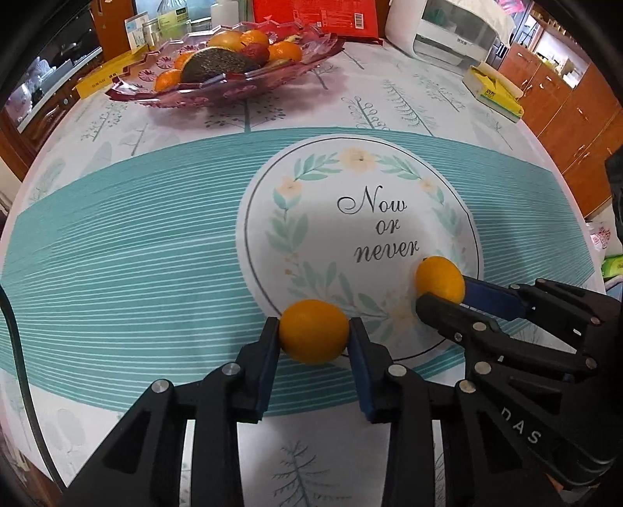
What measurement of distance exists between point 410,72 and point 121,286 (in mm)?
531

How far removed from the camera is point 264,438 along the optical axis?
0.112 m

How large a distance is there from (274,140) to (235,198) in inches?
2.84

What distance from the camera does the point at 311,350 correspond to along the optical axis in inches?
4.09

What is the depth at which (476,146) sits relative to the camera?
0.239 metres

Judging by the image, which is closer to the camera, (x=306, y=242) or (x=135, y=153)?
(x=306, y=242)

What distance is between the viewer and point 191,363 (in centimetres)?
12.4

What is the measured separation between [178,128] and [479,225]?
322 mm

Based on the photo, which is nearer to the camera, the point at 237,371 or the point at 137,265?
the point at 237,371

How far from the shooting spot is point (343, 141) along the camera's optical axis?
20.3cm

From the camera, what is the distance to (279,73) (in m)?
0.146

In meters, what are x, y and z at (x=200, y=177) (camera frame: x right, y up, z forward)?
(-0.090, 0.072, 0.173)

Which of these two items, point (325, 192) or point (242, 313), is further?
point (325, 192)

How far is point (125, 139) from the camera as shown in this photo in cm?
19.1

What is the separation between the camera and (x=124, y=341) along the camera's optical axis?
121mm

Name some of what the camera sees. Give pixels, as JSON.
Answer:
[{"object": "pink glass fruit tray", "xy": [311, 53]}, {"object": "yellow pack", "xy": [495, 91]}, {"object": "red bag", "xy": [315, 15]}, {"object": "white appliance", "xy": [447, 35]}]

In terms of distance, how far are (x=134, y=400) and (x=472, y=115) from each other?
0.552 meters

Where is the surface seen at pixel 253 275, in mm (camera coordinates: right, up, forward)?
(-36, -7, 148)
